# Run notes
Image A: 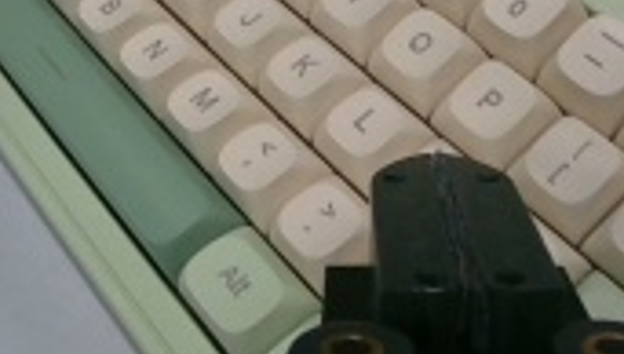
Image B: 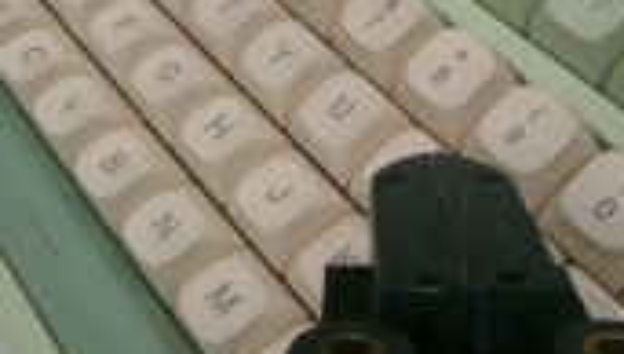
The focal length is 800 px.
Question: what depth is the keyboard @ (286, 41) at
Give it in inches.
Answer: 6.2

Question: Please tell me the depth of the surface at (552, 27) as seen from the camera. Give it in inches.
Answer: 5.5

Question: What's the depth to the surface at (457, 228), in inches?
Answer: 3.4

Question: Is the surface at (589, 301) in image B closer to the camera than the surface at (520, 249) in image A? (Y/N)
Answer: N.

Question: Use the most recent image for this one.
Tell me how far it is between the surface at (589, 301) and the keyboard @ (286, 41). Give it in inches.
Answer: 3.0

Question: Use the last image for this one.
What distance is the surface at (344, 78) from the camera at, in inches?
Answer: 5.9

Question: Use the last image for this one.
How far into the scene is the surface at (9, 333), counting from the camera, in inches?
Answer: 5.9

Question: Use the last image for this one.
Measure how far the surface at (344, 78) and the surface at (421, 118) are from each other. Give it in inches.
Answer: 0.7

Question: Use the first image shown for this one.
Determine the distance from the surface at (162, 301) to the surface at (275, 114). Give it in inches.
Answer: 1.7

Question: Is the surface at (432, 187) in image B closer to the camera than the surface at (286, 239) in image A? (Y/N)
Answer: Y.

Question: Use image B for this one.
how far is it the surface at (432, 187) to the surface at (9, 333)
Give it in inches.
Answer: 3.6

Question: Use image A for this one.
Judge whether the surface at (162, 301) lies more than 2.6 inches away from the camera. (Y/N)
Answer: Y.

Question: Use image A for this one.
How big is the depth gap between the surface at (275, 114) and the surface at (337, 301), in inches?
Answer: 3.1

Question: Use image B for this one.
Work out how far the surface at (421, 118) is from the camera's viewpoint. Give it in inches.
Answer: 5.7

